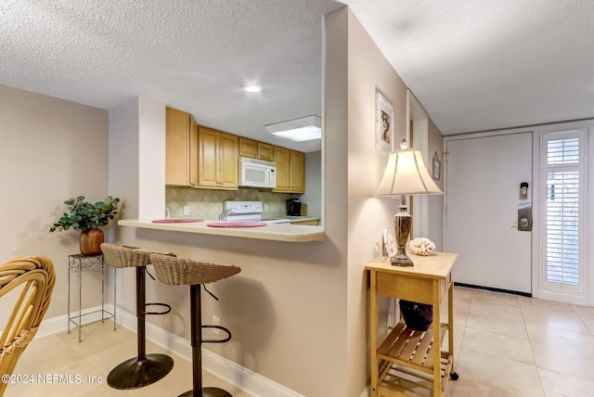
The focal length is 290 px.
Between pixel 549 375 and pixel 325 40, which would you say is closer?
pixel 325 40

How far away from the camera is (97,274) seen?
287 centimetres

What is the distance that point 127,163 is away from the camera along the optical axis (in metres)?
2.69

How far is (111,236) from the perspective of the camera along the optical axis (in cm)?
286

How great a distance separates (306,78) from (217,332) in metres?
1.96

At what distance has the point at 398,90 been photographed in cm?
221

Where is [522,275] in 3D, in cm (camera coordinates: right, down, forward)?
(289, 100, 367)

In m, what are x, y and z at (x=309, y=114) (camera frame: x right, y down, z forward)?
(0.13, -0.89, 3.03)

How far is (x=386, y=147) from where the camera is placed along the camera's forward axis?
1996mm

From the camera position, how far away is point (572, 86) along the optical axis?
2406mm

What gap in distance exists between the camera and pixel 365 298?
166 cm

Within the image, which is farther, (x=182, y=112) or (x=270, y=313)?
(x=182, y=112)

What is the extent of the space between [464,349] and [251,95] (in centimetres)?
278

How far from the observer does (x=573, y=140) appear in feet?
11.1

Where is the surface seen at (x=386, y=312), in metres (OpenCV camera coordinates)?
(0.64, 0.81, 2.04)

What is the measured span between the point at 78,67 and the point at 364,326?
259cm

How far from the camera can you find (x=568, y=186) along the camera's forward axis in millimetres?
3398

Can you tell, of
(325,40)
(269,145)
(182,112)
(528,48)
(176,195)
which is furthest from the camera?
(269,145)

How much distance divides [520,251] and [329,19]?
3.86 meters

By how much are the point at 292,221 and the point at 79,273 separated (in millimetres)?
2600

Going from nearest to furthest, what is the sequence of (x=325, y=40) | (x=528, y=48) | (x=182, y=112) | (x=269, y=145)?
1. (x=325, y=40)
2. (x=528, y=48)
3. (x=182, y=112)
4. (x=269, y=145)

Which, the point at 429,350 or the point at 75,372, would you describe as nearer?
the point at 429,350

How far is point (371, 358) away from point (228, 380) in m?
0.97
